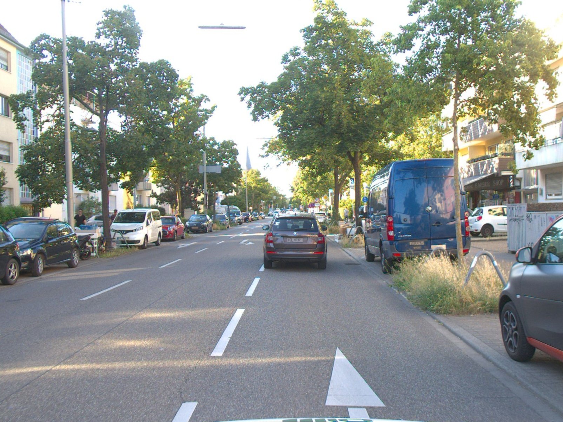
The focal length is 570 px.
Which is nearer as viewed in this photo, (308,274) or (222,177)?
(308,274)

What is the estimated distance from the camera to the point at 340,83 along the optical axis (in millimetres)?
23228

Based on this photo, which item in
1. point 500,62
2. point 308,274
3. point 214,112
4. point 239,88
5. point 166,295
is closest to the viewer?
point 500,62

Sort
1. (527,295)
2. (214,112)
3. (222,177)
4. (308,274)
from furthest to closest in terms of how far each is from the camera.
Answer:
(222,177), (214,112), (308,274), (527,295)

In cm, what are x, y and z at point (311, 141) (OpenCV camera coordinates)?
(129, -289, 2461)

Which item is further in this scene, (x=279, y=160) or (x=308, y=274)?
(x=279, y=160)

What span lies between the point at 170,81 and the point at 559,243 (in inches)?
936

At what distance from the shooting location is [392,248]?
1320 cm

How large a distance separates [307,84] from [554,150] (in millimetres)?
12909

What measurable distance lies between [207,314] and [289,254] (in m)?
6.03

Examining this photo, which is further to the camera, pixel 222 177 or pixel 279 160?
pixel 222 177

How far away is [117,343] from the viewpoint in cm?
660

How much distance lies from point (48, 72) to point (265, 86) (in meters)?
9.18

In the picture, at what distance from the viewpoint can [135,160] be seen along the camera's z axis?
28.7 metres

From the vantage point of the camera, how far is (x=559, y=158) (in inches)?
1076

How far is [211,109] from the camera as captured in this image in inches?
1564

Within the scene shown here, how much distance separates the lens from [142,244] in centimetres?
2647

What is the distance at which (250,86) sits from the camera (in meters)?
26.8

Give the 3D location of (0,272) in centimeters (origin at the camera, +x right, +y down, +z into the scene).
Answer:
(-649, 136, 1334)

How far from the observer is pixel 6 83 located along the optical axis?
118 feet

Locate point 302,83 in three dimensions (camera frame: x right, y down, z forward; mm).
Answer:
(959, -5693, 26548)

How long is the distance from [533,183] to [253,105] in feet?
60.1

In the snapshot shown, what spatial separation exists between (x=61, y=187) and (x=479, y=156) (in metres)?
27.8
